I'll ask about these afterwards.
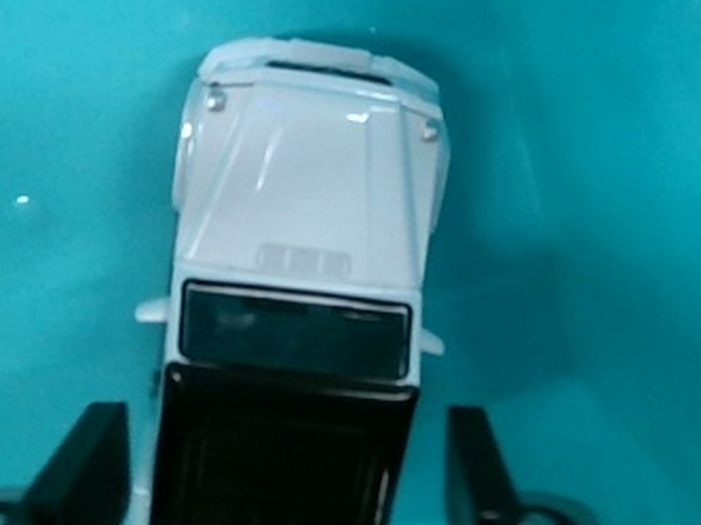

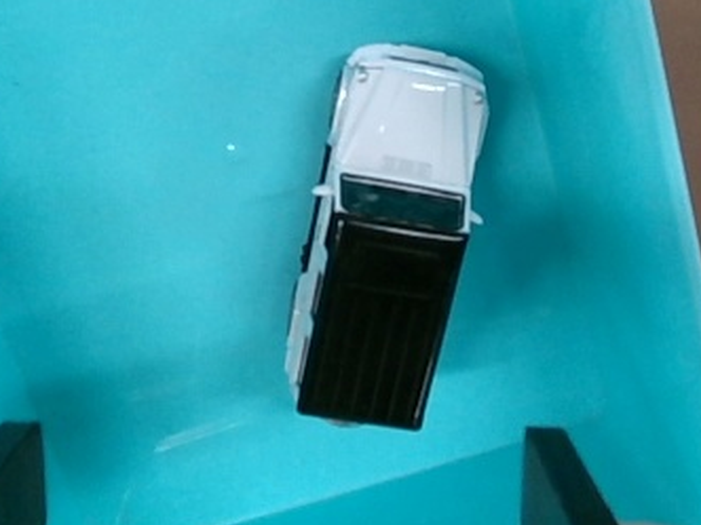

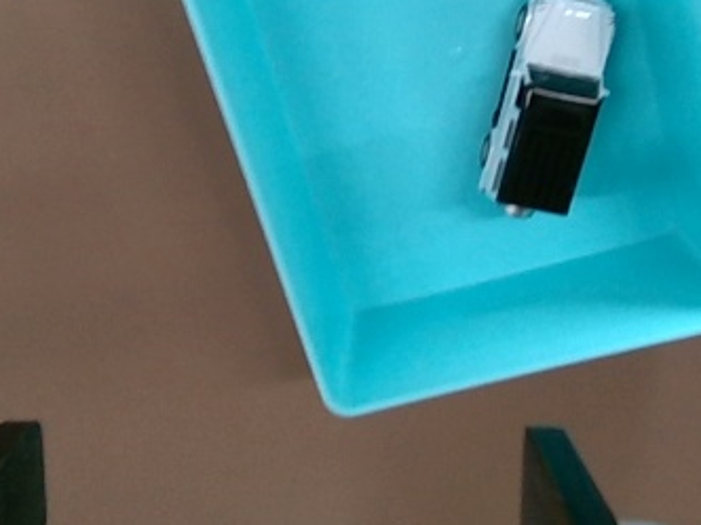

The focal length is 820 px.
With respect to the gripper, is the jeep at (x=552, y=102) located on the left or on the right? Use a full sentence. To center on the jeep at (x=552, y=102), the arm must translate right.
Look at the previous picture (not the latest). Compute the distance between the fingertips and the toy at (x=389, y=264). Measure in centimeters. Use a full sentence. The straight-line distance between the gripper tips and the toy at (x=389, y=264) is 10 cm.
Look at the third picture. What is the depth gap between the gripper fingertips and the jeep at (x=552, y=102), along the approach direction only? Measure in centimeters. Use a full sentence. The axial distance from the jaws to the jeep at (x=552, y=102) is 29 cm.
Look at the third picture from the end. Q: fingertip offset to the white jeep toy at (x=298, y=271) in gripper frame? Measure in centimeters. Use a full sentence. To touch the white jeep toy at (x=298, y=271), the robot must shift its gripper 0 cm right, 4 cm up and 2 cm back.
